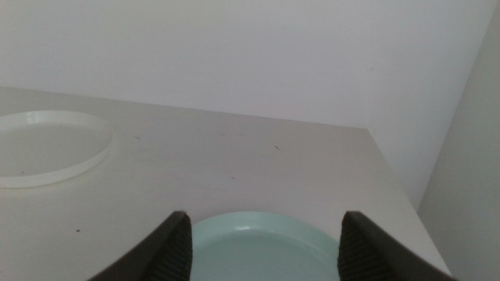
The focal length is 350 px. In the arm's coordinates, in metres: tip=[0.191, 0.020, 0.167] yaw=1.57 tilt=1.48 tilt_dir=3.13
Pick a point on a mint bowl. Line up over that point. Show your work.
Mint bowl: pixel (262, 249)
Where the gripper would land: below the image
Offset right in the image ≈ 0.021 m
Offset up in the image ≈ 0.169 m
Image right, in the arm's axes = (cos(yaw), sin(yaw)) = (cos(1.57), sin(1.57)) = (0.001, 1.000)
Image up, in the arm's axes = (-sin(yaw), cos(yaw)) = (-1.000, 0.001)
Move = offset right × image right + offset up × image up = 0.021 × (0.001, 1.000) + 0.169 × (-1.000, 0.001) = (-0.169, 0.021) m
Target = tip + move = (0.191, 0.020) + (-0.169, 0.021) = (0.022, 0.041) m
Distance to move = √((-0.169)² + 0.021²) = 0.170 m
Lined up already (within 0.02 m)? 0.170 ≥ 0.02, so no
